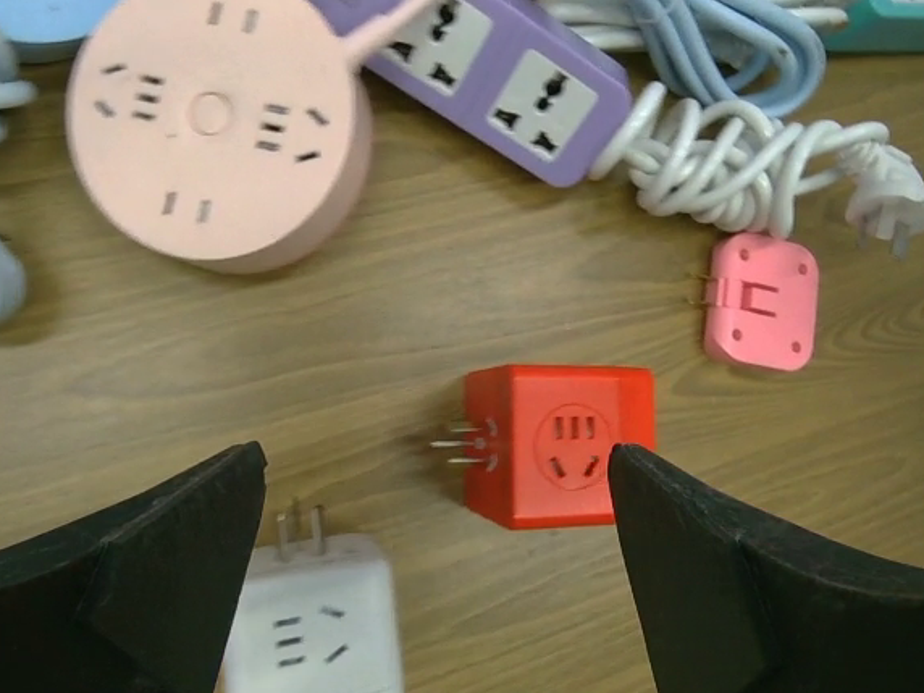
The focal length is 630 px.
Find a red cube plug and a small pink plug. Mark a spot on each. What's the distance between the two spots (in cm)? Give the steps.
Red cube plug: pixel (562, 445), depth ≈ 22.6 cm
Small pink plug: pixel (763, 299), depth ≈ 30.9 cm
Offset in the image plane ≈ 12.9 cm
Depth offset = 30.9 - 22.6 = 8.3 cm
Total distance = sqrt(offset in the image plane^2 + depth offset^2) = sqrt(12.9^2 + 8.3^2) = 15.3 cm
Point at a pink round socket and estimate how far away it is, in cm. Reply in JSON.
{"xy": [217, 121], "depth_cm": 21.4}
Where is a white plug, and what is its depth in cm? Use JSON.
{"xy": [314, 645], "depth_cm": 20.2}
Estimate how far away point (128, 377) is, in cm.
24.2
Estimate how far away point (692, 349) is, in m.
0.314
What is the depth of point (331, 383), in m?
0.264
